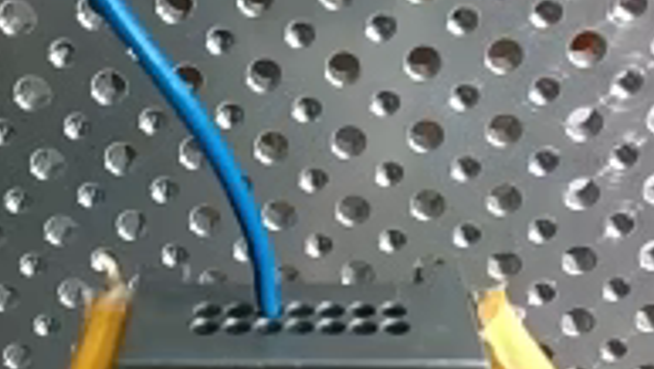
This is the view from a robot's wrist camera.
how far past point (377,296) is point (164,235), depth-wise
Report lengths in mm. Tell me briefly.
Looks like 153 mm.
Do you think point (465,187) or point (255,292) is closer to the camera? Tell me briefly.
point (255,292)
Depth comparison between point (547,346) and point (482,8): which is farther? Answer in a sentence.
The farther one is point (547,346).
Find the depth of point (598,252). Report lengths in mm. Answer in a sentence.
I'd estimate 281 mm.
